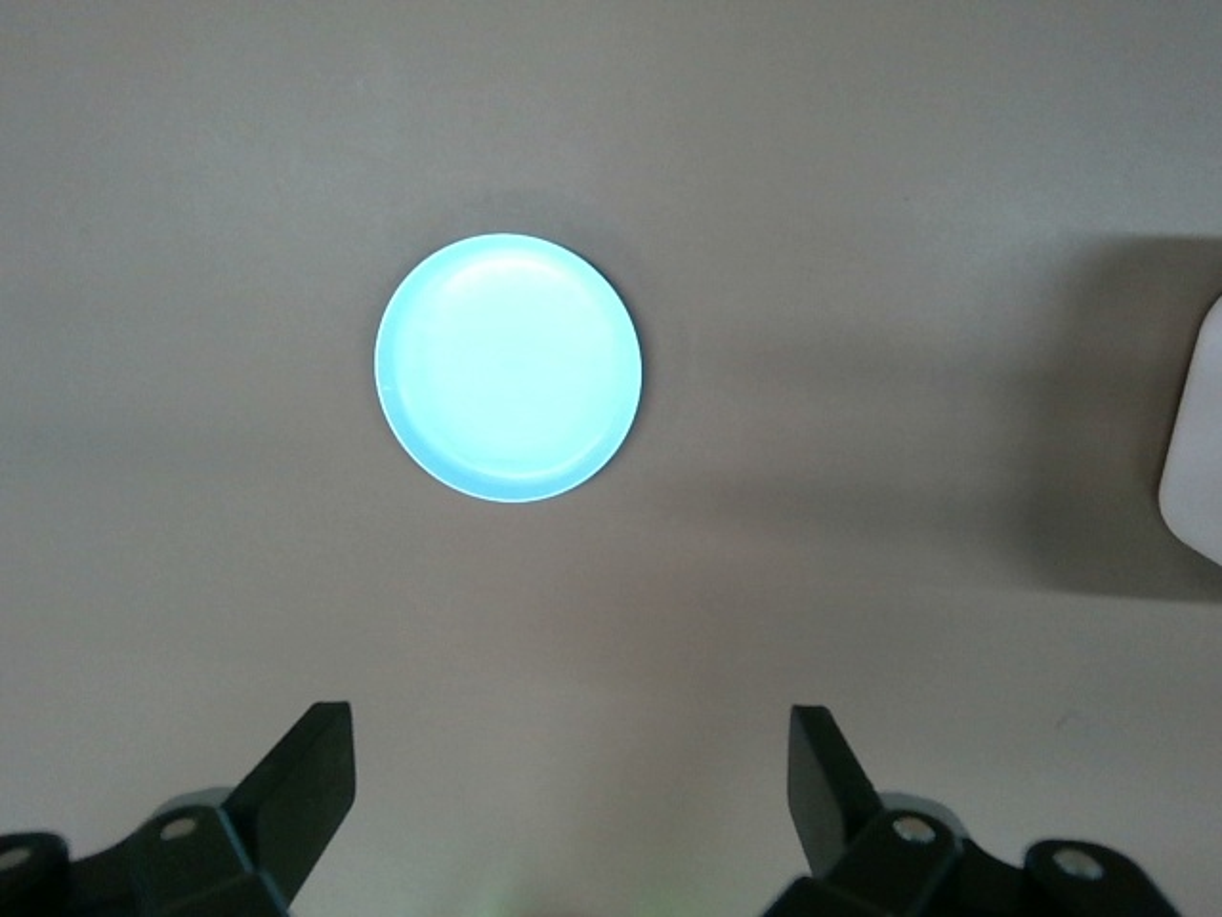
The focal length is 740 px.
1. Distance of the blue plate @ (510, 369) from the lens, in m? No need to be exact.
0.52 meters
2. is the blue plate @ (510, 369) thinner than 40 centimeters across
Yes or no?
Yes
